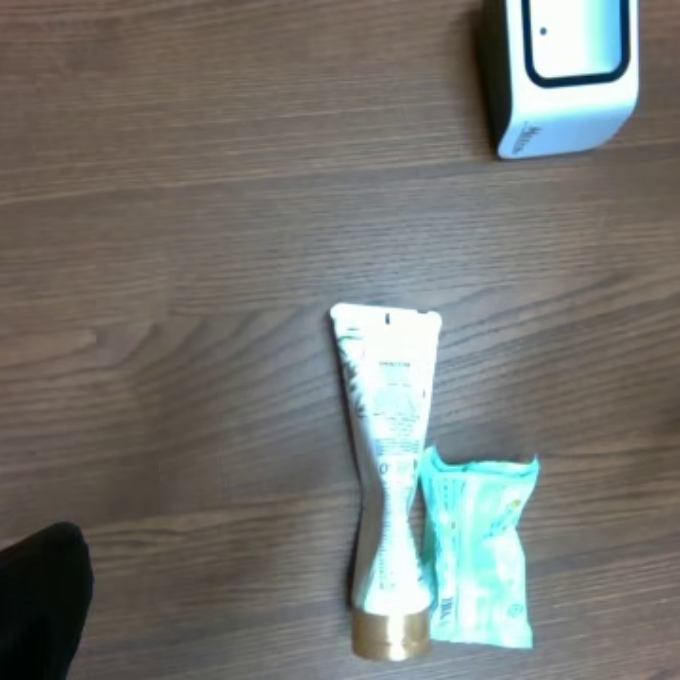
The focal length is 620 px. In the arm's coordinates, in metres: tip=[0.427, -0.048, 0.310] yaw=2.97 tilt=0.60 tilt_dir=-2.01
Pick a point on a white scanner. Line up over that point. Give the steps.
White scanner: at (560, 44)
Spot straight below the gripper: (315, 447)
Gap right in the picture ≈ 0.141 m
Gap up in the picture ≈ 0.251 m
Picture right, in the arm's axes = (cos(yaw), sin(yaw)) = (cos(2.97), sin(2.97)) = (-0.985, 0.171)
Picture up, in the arm's axes = (-sin(yaw), cos(yaw)) = (-0.171, -0.985)
Move = gap right × picture right + gap up × picture up = 0.141 × (-0.985, 0.171) + 0.251 × (-0.171, -0.985) = (-0.182, -0.223) m
Target = tip + move = (0.427, -0.048) + (-0.182, -0.223) = (0.245, -0.271) m
Length of the move = √((-0.182)² + (-0.223)²) = 0.288 m
Already lined up (within 0.02 m)? 0.288 ≥ 0.02, so no
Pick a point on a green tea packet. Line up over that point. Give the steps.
Green tea packet: at (476, 492)
Spot straight below the gripper: (315, 447)
Gap right in the picture ≈ 0.100 m
Gap up in the picture ≈ -0.026 m
Picture right, in the arm's axes = (cos(yaw), sin(yaw)) = (cos(2.97), sin(2.97)) = (-0.985, 0.171)
Picture up, in the arm's axes = (-sin(yaw), cos(yaw)) = (-0.171, -0.985)
Move = gap right × picture right + gap up × picture up = 0.100 × (-0.985, 0.171) + (-0.026) × (-0.171, -0.985) = (-0.094, 0.043) m
Target = tip + move = (0.427, -0.048) + (-0.094, 0.043) = (0.333, -0.005) m
Length of the move = √((-0.094)² + 0.043²) = 0.103 m
Already lined up (within 0.02 m)? 0.103 ≥ 0.02, so no
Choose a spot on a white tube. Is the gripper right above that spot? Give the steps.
White tube: at (384, 333)
Spot straight below the gripper: (315, 447)
Gap right in the picture ≈ 0.040 m
Gap up in the picture ≈ 0.073 m
Picture right, in the arm's axes = (cos(yaw), sin(yaw)) = (cos(2.97), sin(2.97)) = (-0.985, 0.171)
Picture up, in the arm's axes = (-sin(yaw), cos(yaw)) = (-0.171, -0.985)
Move = gap right × picture right + gap up × picture up = 0.040 × (-0.985, 0.171) + 0.073 × (-0.171, -0.985) = (-0.052, -0.065) m
Target = tip + move = (0.427, -0.048) + (-0.052, -0.065) = (0.375, -0.113) m
Length of the move = √((-0.052)² + (-0.065)²) = 0.083 m
Lined up (within 0.02 m)? 0.083 ≥ 0.02, so no
